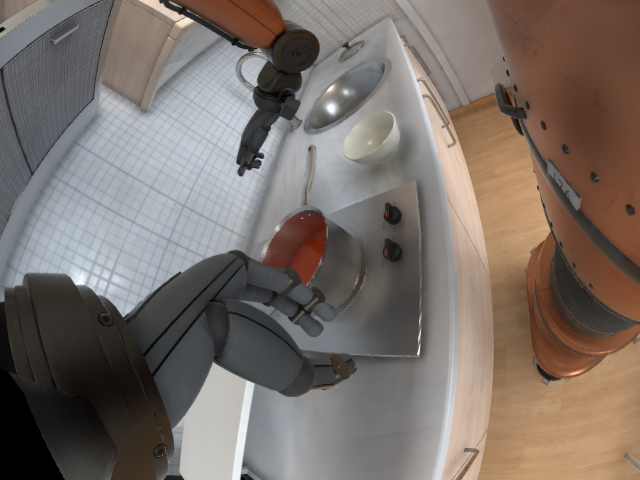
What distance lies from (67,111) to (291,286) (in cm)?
67.3

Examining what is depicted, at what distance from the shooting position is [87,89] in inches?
13.46

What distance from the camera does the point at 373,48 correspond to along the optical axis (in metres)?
0.865

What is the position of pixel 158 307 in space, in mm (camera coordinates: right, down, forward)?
(-46, 19, 60)

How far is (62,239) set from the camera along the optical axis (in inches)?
15.10

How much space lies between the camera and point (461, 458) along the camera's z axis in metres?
0.328

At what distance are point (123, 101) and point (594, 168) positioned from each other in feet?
3.263

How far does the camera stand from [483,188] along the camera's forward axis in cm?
116.9

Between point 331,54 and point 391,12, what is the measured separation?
0.473 metres

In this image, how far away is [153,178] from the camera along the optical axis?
603 millimetres

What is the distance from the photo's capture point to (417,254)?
1.143ft

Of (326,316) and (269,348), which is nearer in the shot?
(269,348)

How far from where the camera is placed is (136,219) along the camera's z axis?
21.64 inches

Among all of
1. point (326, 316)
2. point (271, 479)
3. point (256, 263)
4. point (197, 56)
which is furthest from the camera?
point (197, 56)

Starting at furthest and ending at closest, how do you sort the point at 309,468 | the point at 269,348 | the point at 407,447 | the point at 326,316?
the point at 309,468
the point at 407,447
the point at 326,316
the point at 269,348

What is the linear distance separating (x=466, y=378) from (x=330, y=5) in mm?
1718

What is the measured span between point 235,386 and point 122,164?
0.659m

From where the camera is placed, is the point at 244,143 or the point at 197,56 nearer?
the point at 244,143

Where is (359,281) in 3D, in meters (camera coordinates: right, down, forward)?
(0.064, 0.068, 0.403)

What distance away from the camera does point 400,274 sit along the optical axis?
1.165 ft

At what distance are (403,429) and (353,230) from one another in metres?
0.346

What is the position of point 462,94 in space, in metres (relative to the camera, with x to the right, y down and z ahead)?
(0.969, -0.989, 1.317)

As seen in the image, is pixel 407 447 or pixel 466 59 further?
pixel 466 59
